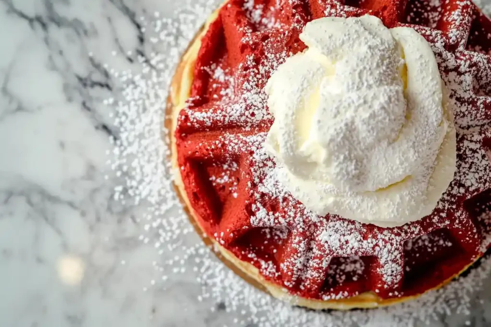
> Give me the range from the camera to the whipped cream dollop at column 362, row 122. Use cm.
32.3 centimetres, roughly.
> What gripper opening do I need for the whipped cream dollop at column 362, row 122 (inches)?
Roughly 3.3 inches.
